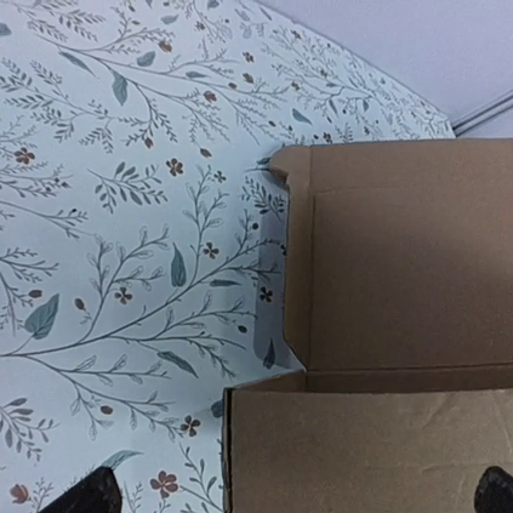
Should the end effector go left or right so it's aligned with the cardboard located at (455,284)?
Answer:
Right, judging by the image.
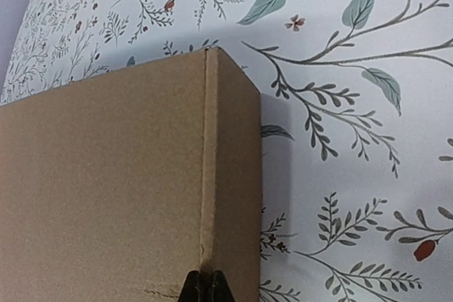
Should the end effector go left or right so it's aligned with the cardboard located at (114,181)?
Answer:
Left, judging by the image.
